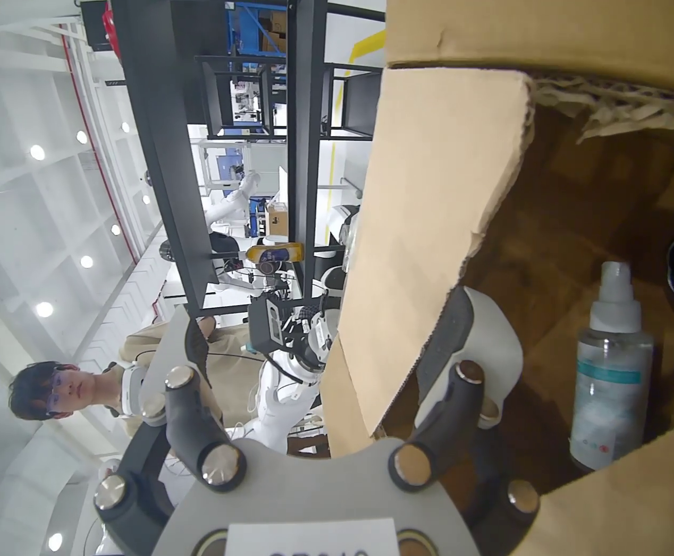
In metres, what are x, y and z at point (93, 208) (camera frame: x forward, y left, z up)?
(4.207, 4.277, 1.202)

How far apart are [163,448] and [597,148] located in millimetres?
285

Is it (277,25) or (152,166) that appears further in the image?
(277,25)

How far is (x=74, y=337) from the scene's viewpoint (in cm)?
376.2

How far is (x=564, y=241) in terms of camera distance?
0.195 metres

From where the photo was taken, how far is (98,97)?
3.728 meters

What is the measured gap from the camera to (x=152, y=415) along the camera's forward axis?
2.87 inches

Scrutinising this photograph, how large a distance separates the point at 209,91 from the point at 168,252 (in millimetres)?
936

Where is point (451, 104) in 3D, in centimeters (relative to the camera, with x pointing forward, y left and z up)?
(9.9, -4.5, 6.8)

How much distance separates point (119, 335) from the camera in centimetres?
409.5

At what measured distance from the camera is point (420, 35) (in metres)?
0.107

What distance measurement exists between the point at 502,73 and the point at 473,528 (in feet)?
0.422

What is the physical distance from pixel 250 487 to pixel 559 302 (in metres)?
0.257

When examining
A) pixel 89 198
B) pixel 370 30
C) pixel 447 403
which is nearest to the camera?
pixel 447 403

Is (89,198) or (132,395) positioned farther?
(89,198)

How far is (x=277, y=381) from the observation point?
0.443m

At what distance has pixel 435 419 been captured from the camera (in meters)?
0.067

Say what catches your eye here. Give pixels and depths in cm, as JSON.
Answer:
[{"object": "spray bottle", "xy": [612, 364], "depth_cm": 14.1}]
